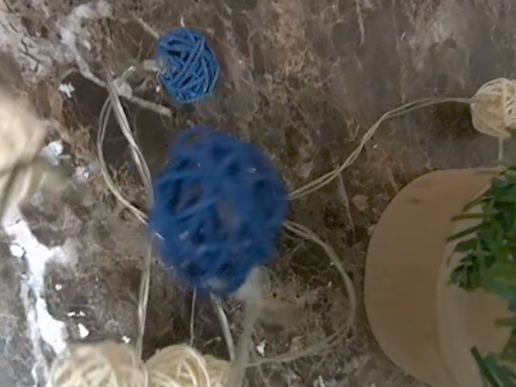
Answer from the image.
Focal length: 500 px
is the blue ball located at x=185, y=56 over 1.3 centimeters wide
Answer in JSON. Answer: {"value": true}
In this picture, how far from the camera is the blue ball located at x=185, y=56 in centimetres? Answer in JSON. Answer: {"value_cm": 22.3}
